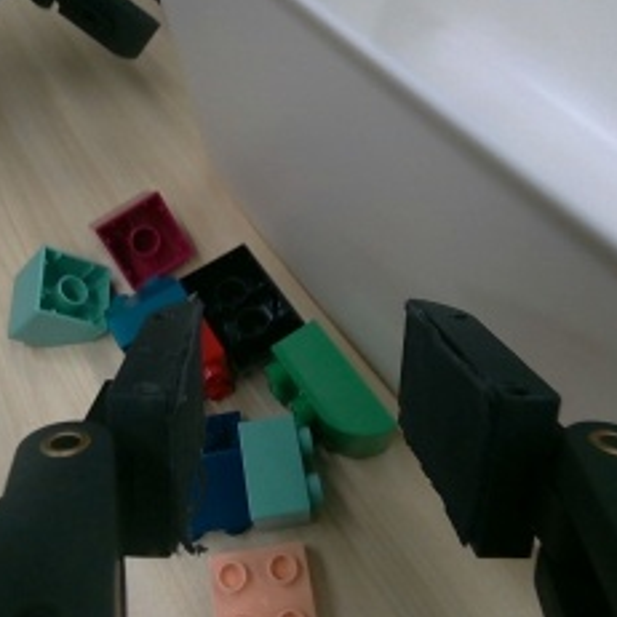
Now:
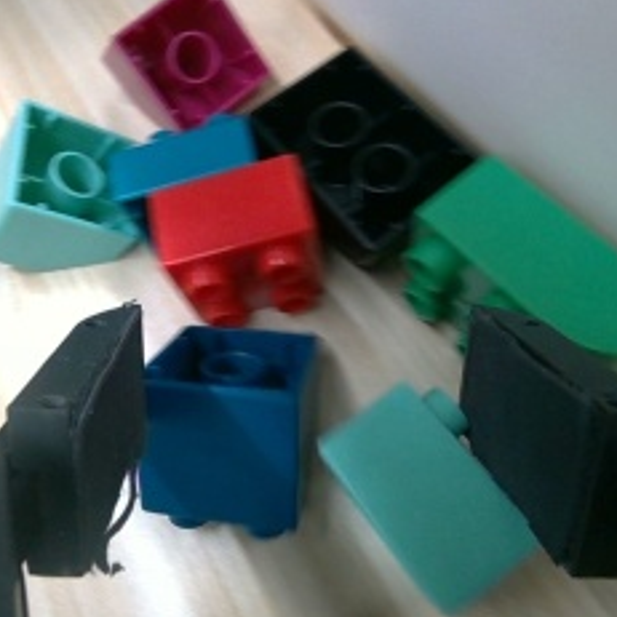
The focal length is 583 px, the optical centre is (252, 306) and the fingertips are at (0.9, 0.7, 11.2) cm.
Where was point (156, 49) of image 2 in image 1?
[123, 232]
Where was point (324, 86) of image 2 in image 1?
[226, 267]
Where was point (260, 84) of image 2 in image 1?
[186, 257]
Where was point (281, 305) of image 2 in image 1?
[213, 397]
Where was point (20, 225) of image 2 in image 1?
[40, 322]
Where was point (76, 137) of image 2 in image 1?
[72, 266]
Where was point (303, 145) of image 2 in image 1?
[211, 300]
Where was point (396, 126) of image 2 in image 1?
[264, 292]
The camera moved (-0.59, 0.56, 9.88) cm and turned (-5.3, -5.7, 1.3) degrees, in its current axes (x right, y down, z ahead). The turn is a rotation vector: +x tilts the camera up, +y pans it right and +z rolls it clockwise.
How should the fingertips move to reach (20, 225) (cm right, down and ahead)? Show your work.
Match in image 1: (40, 322)
Lens distortion: small
With the camera's turn undone = (40, 322) rotated by (5.3, 5.7, -1.3) degrees = (103, 272)
Parallax in x = 103 − 20 = 83 px
Pixels from centre = 103 − 252 = -149 px
Depth = (focal length × move right − pixels from centre × move ahead) ÷ parallax = (583 × (-0.59) − (-149) × 9.88) ÷ 83 = (-343.97 − (-1472.12)) ÷ 83 = 1128.15 ÷ 83 = 13.6 cm
Right of the camera = (x − centre x) × depth ÷ focal length = (20 − 252) × 13.6 ÷ 583 = -5.4 cm
Down from the camera = (y − centre y) × depth ÷ focal length = (225 − 306) × 13.6 ÷ 583 = -1.9 cm
Offset = (right, down, depth) − fingertips = (-5.4, -1.9, 13.6) − (0.9, 0.7, 11.2) = (-6.3, -2.6, 2.4) cm
Between the fingers? no
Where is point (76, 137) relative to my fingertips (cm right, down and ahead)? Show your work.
Match in image 1: (72, 266)
Lens distortion: small
With the camera's turn undone = (72, 266) rotated by (5.3, 5.7, -1.3) degrees = (131, 216)
Parallax in y = 216 − 137 = 79 px
Pixels from centre = 216 − 306 = -90 px
Depth = (focal length × move down − pixels from centre × move ahead) ÷ parallax = (583 × 0.56 − (-90) × 9.88) ÷ 79 = (326.48 − (-889.2)) ÷ 79 = 1215.68 ÷ 79 = 15.4 cm
Right of the camera = (x − centre x) × depth ÷ focal length = (76 − 252) × 15.4 ÷ 583 = -4.6 cm
Down from the camera = (y − centre y) × depth ÷ focal length = (137 − 306) × 15.4 ÷ 583 = -4.5 cm
Offset = (right, down, depth) − fingertips = (-4.6, -4.5, 15.4) − (0.9, 0.7, 11.2) = (-5.5, -5.2, 4.2) cm
Between the fingers? no
